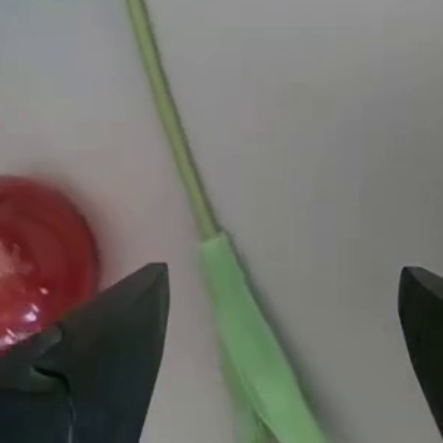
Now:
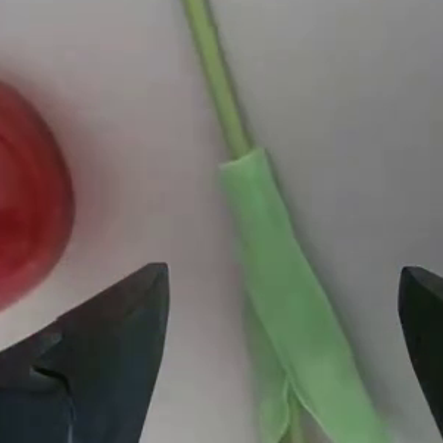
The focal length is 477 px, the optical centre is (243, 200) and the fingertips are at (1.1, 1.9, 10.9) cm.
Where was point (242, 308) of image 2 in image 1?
[217, 352]
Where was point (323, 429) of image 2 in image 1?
out of view
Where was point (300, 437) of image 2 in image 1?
out of view
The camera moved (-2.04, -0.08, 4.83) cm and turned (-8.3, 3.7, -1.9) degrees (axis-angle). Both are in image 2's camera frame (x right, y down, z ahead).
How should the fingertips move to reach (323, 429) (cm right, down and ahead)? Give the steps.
Same point in image 1: out of view, so can't triangulate
Estimated depth ≈ 13.6 cm
Right of the camera = (x − centre x) × depth ÷ focal length = (323 − 243) × 13.6 ÷ 477 = 2.3 cm
Down from the camera = (y − centre y) × depth ÷ focal length = (429 − 200) × 13.6 ÷ 477 = 6.5 cm
From the fingertips = (right, down, depth) − fingertips = (2.3, 6.5, 13.6) − (1.1, 1.9, 10.9) = (1.2, 4.6, 2.7) cm
If I closed now, would that point be between the fingertips? no
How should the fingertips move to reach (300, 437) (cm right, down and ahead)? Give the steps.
Same point in image 1: out of view, so can't triangulate
Estimated depth ≈ 14.6 cm
Right of the camera = (x − centre x) × depth ÷ focal length = (300 − 243) × 14.6 ÷ 477 = 1.7 cm
Down from the camera = (y − centre y) × depth ÷ focal length = (437 − 200) × 14.6 ÷ 477 = 7.3 cm
From the fingertips = (right, down, depth) − fingertips = (1.7, 7.3, 14.6) − (1.1, 1.9, 10.9) = (0.6, 5.4, 3.7) cm
If I closed now, would that point be between the fingertips? no
